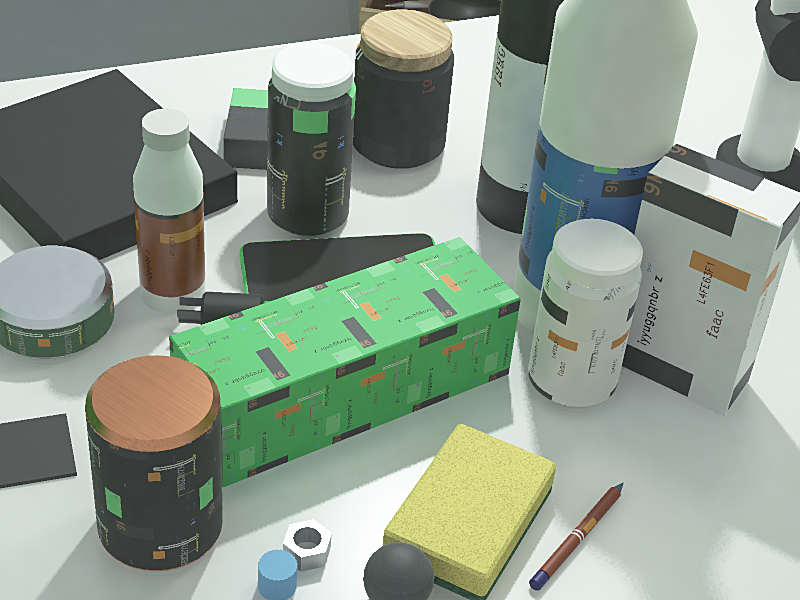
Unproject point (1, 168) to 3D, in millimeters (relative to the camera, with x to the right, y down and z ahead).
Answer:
(-294, -97, 1097)

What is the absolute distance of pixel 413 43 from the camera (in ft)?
3.689

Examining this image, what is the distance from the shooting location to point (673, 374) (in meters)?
0.999

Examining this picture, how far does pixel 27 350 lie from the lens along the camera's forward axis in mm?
983

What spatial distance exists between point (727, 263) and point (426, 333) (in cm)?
19.2

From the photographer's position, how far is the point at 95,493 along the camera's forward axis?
0.848 metres

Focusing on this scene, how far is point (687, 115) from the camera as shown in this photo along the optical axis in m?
1.267

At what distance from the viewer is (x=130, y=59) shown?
279.1 cm

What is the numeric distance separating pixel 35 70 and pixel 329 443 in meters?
1.968

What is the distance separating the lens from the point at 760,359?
3.412 feet

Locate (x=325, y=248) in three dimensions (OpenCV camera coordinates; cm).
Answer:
(-5.5, -3.8, 108.7)

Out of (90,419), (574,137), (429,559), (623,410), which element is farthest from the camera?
(623,410)

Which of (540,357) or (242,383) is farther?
(540,357)

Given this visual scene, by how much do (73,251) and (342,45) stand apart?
0.390m

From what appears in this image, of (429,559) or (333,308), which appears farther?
(333,308)

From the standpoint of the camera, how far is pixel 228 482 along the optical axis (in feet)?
3.007

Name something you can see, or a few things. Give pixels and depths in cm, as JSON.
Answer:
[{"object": "cap", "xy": [277, 575], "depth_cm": 84.5}, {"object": "jar", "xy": [585, 312], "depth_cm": 93.0}]

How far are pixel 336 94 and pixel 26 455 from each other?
32.3cm
